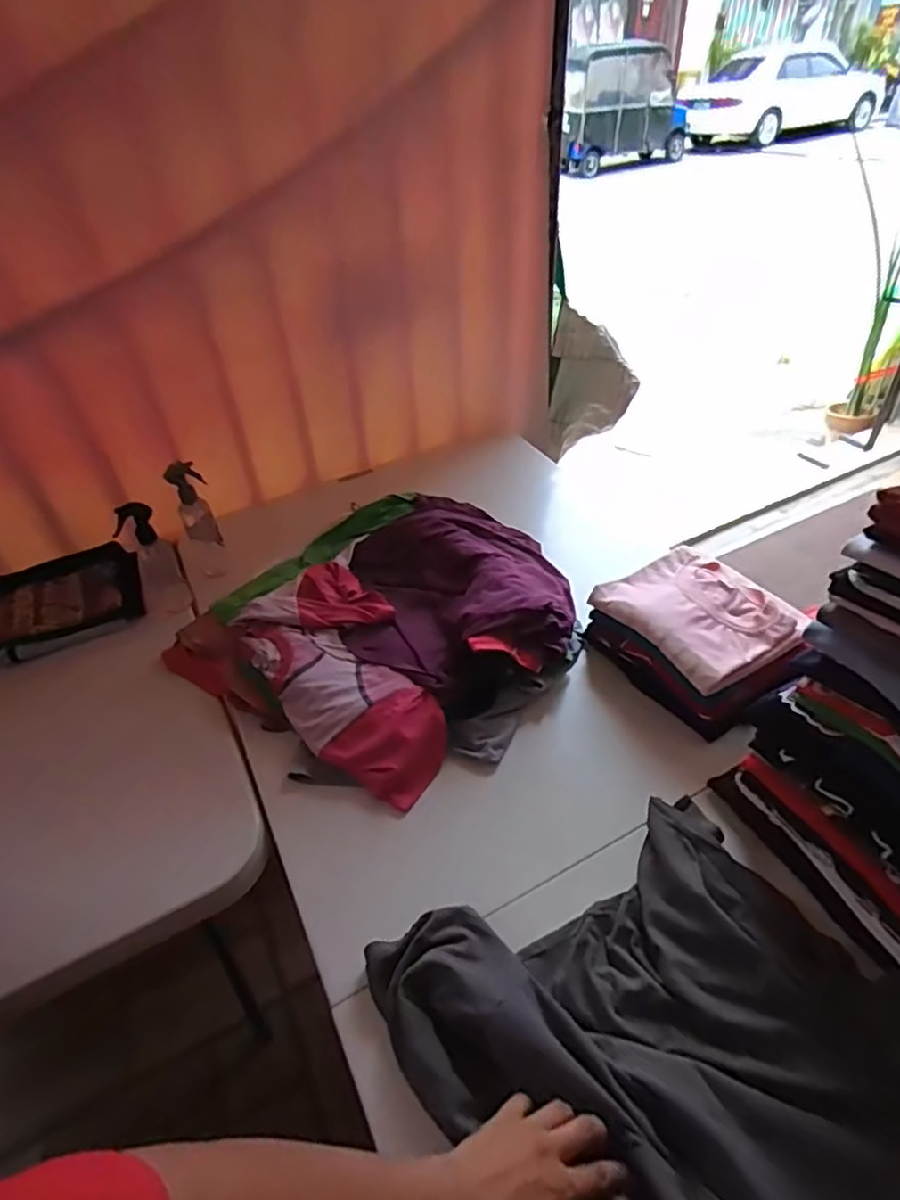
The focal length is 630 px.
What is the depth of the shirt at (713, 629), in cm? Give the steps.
Endpoints: (589, 597), (810, 621)
Actual span ≈ 29.6 cm
Apparent span = sqrt((810 - 589)^2 + (621 - 597)^2) = 222 px
Depth = focal length * actual span / apparent span = 630 * 29.6 / 222 = 84.0 cm
